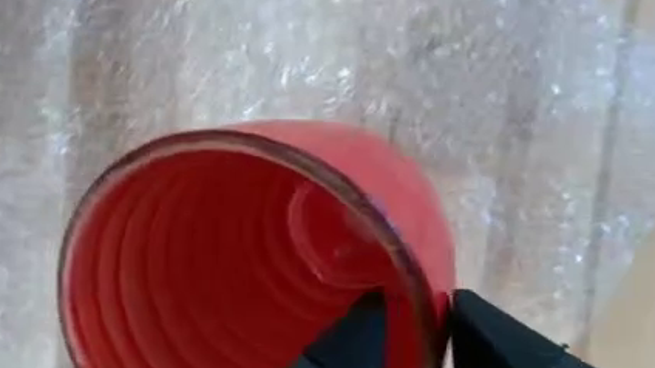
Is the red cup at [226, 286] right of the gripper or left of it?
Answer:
left
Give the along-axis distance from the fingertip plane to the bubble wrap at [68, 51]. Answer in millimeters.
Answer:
112
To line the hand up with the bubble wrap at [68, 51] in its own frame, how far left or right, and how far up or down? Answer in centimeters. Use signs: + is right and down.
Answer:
(-13, -5)
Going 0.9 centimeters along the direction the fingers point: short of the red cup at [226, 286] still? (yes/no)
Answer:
Yes
